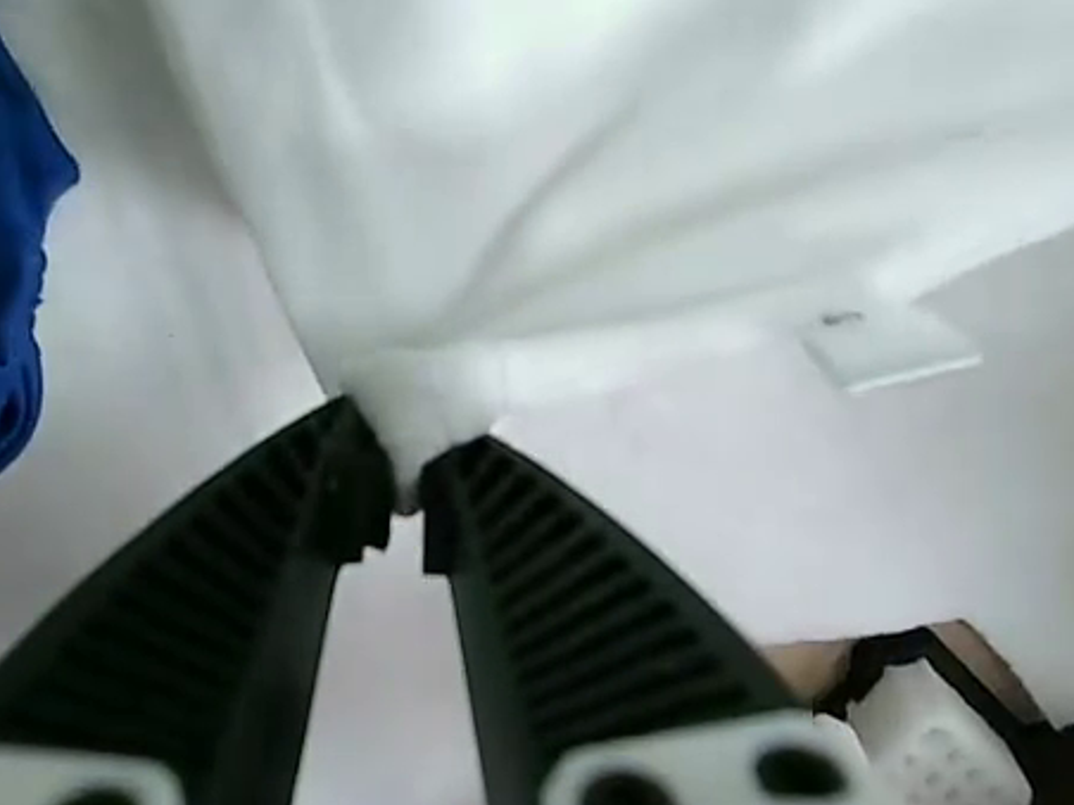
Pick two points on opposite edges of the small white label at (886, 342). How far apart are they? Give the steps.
True span: about 2.7 cm
Edge pixels: (815, 358), (954, 327)
Apparent span = sqrt((954 - 815)^2 + (358 - 327)^2) = 142 px
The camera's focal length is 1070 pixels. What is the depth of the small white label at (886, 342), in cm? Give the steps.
Distance = focal length * true span / apparent span = 1070 * 2.7 / 142 = 20.3 cm
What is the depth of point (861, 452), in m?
0.218
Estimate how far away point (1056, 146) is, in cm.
17.6
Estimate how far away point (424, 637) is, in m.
0.236
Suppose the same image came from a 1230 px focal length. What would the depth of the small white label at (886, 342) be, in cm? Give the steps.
Distance = focal length * true span / apparent span = 1230 * 2.7 / 142 = 23.4 cm
